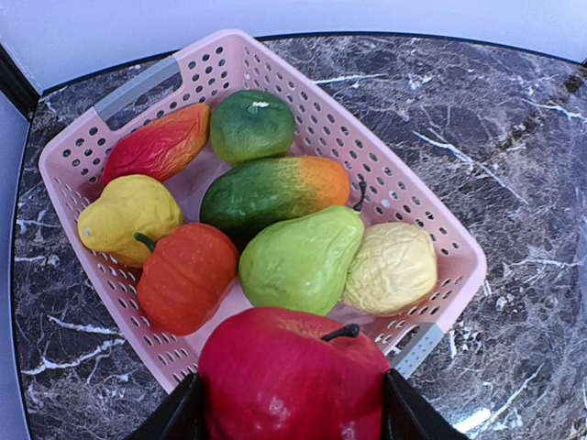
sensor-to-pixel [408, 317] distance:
207 mm
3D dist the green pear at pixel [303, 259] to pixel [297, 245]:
9 mm
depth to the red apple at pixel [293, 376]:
78 mm
